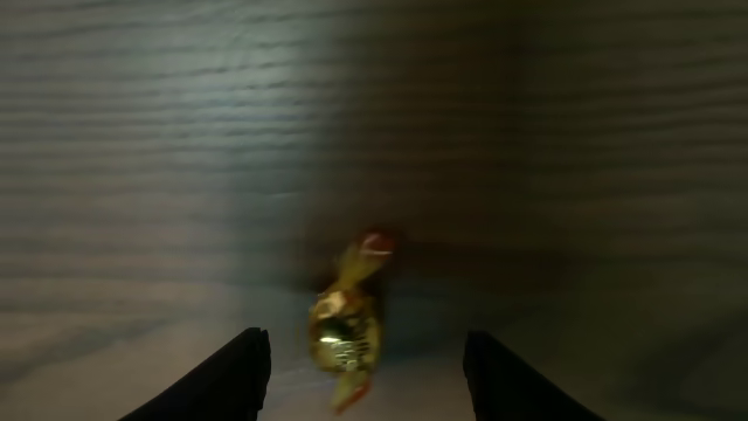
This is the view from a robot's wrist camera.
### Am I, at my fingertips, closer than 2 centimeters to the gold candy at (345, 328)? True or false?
true

